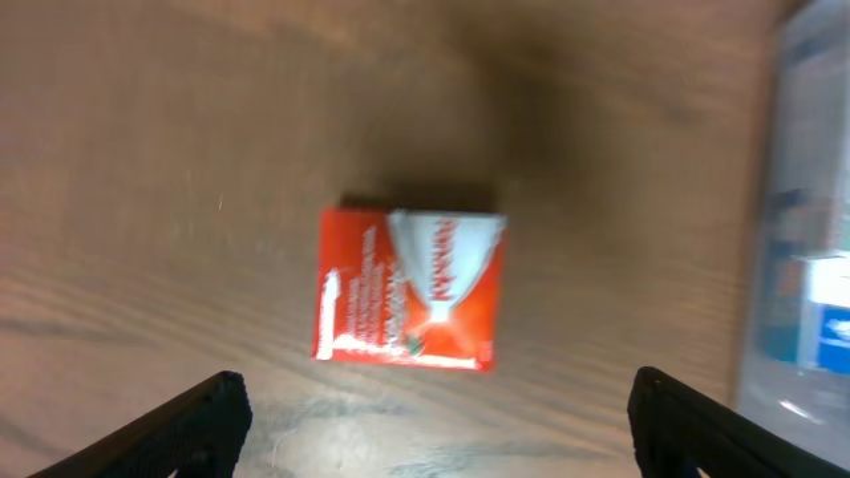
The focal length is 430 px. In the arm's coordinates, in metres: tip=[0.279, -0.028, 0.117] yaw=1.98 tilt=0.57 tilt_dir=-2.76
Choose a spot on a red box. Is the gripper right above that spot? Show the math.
Red box: at (408, 260)
Going straight down, the gripper lands at: (422, 340)
Offset right in the image: about -0.006 m
Offset up in the image: about 0.035 m
Image right, in the arm's axes = (cos(yaw), sin(yaw)) = (cos(1.98), sin(1.98)) = (-0.398, 0.917)
Image up, in the arm's axes = (-sin(yaw), cos(yaw)) = (-0.917, -0.398)
Move = offset right * image right + offset up * image up = -0.006 * (-0.398, 0.917) + 0.035 * (-0.917, -0.398) = (-0.030, -0.019) m
Goal = tip + move = (0.279, -0.028) + (-0.030, -0.019) = (0.249, -0.047) m
Length of the move = sqrt((-0.030)^2 + (-0.019)^2) = 0.036 m
Lined up (within 0.02 m)? 0.036 >= 0.02, so no
